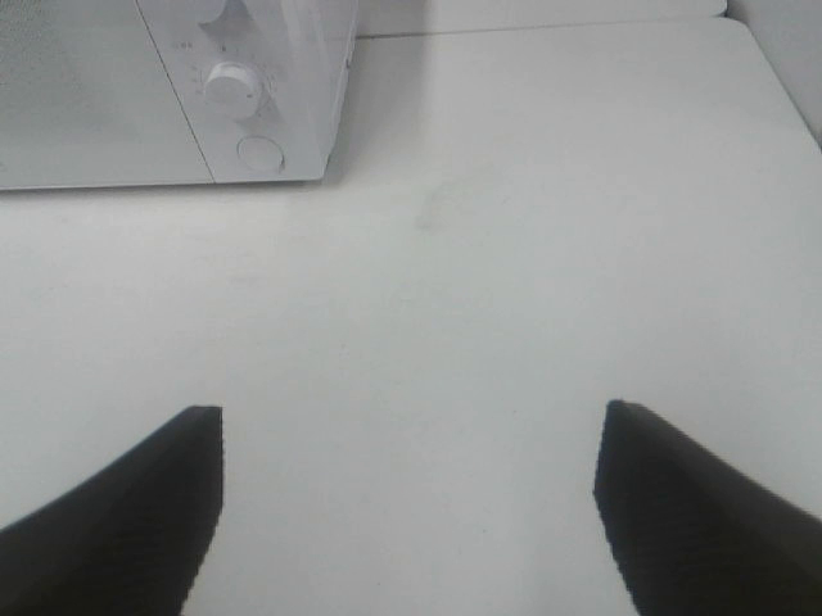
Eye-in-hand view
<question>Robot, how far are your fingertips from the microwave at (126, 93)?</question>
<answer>Close to 44 centimeters.</answer>
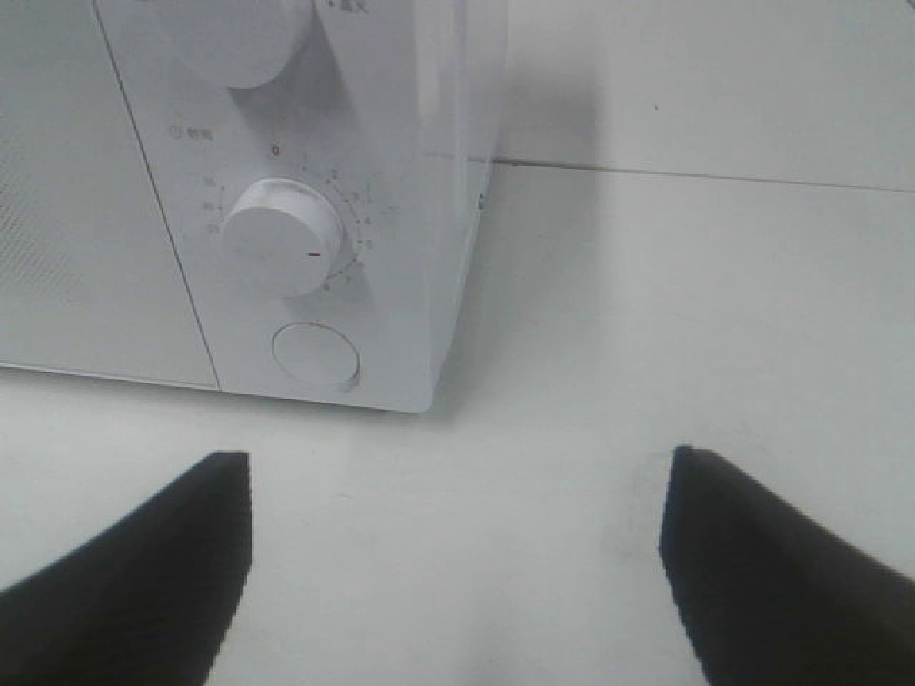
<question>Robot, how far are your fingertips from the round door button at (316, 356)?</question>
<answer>Close to 18 centimeters.</answer>
